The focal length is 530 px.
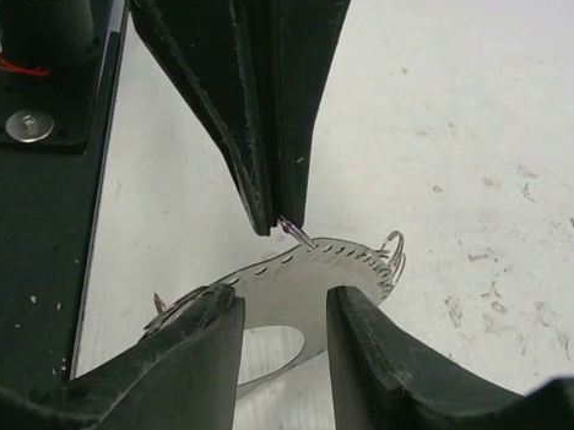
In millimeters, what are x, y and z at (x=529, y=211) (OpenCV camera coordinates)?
(186, -3, 404)

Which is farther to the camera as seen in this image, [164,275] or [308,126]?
[164,275]

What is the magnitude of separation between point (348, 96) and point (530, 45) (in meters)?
0.23

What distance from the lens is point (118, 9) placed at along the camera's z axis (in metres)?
0.46

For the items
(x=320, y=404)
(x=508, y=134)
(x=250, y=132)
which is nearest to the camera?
(x=250, y=132)

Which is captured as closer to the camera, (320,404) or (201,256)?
(320,404)

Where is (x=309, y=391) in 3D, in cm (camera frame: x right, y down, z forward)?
(1.3, 9.8, 29.3)

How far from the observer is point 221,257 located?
1.101ft

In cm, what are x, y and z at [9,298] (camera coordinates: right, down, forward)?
(-15.5, 4.7, 29.7)

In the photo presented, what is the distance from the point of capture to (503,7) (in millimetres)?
582

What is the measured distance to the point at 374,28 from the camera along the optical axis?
1.692 ft

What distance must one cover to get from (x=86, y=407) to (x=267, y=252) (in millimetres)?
281

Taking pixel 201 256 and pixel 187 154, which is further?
pixel 187 154

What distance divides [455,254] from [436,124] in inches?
5.10

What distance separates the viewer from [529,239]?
387 mm

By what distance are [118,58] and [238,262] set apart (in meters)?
0.21

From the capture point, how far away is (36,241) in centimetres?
32.0

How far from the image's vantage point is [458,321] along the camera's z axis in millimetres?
336

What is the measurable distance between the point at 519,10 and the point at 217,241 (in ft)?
1.49

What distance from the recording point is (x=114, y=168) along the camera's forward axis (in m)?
0.37

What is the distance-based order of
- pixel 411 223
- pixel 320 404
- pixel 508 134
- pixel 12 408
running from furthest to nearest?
1. pixel 508 134
2. pixel 411 223
3. pixel 320 404
4. pixel 12 408

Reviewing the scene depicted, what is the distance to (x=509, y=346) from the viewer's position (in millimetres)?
331

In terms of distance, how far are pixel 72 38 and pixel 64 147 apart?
8.5 centimetres
